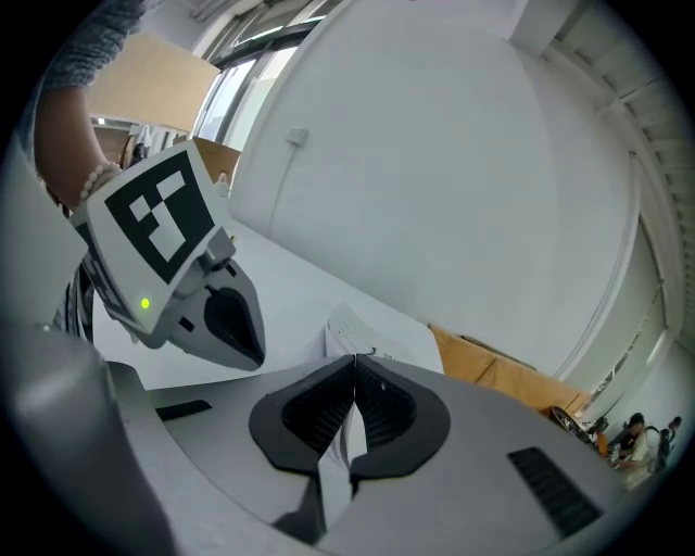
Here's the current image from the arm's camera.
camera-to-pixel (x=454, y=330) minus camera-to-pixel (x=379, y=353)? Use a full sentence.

From the viewpoint, pixel (x=454, y=330) is farther than pixel (x=379, y=353) by approximately 33.5cm.

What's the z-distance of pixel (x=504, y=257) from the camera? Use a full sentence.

From where the picture was taken, pixel (x=504, y=257) is about 52.0cm away.

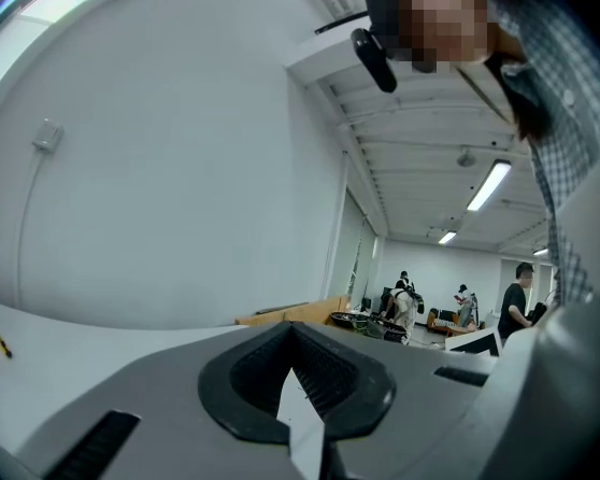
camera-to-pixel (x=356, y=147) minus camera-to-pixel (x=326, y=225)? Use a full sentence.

From the viewpoint, pixel (x=356, y=147) is farther than pixel (x=326, y=225) by approximately 24.0cm.

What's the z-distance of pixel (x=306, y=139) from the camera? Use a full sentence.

From where the picture was taken, pixel (x=306, y=139) is about 115.3cm away.

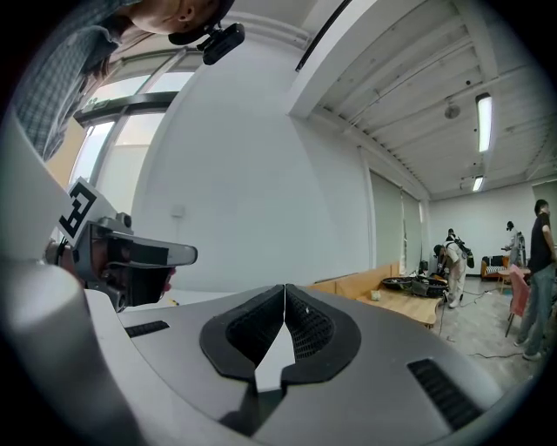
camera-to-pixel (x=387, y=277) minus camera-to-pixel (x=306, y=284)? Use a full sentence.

From the viewpoint, pixel (x=387, y=277) is farther than pixel (x=306, y=284) by approximately 47.3cm.

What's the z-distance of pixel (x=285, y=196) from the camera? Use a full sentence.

From where the picture was taken, pixel (x=285, y=196) is about 106.6cm away.

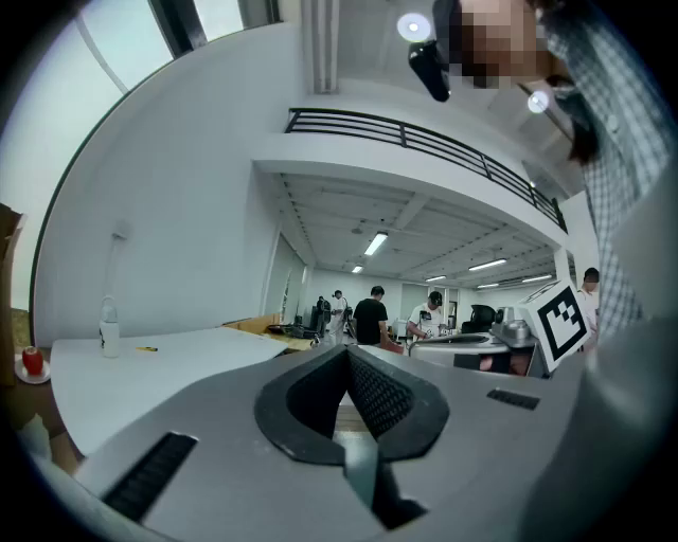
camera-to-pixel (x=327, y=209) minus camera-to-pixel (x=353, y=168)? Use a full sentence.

From the viewpoint, pixel (x=327, y=209) is farther than pixel (x=353, y=168) by approximately 127.0cm.

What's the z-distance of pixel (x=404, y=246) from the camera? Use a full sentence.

From where the picture was taken, pixel (x=404, y=246) is about 378.6cm away.

